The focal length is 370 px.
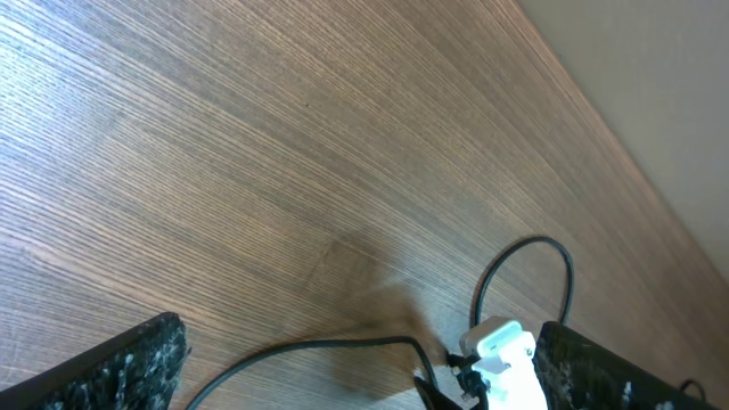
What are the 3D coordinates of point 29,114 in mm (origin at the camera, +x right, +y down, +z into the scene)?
(-186, -51, 202)

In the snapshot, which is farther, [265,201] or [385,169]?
[385,169]

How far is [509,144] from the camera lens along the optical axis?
37.1 cm

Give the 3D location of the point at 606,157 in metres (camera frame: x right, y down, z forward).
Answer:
(0.295, -0.059, 0.448)

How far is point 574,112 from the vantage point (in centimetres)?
41.1

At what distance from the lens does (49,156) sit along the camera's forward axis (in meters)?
0.208

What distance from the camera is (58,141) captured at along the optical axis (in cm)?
20.9

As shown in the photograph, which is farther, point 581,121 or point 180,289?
point 581,121

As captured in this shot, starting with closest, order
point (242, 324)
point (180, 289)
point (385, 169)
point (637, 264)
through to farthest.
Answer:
point (180, 289) → point (242, 324) → point (385, 169) → point (637, 264)

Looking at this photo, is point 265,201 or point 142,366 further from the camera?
point 265,201

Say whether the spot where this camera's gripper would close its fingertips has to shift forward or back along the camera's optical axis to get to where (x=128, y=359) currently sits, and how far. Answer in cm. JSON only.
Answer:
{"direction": "back", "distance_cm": 2.2}

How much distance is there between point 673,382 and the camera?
0.602m

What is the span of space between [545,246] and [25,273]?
0.446 m

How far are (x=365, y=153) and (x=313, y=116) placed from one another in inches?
1.99

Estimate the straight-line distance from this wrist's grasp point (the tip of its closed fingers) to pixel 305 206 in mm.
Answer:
194

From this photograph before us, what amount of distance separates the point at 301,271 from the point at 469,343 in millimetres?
133

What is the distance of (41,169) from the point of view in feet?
0.680

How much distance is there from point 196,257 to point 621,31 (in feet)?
1.323

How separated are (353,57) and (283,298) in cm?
19.3

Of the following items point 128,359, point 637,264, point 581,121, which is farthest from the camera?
point 637,264

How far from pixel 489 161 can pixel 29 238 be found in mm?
353

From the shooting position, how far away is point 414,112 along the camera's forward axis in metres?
0.316

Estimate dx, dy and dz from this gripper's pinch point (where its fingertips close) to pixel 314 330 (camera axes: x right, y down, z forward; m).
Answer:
(-0.040, 0.067, 0.201)

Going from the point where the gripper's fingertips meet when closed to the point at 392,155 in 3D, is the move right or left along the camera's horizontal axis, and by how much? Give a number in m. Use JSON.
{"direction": "right", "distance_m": 0.024}

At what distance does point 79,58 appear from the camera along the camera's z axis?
0.210 m

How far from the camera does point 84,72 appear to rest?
0.211m

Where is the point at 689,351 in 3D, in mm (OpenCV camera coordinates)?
(545, 245, 615)
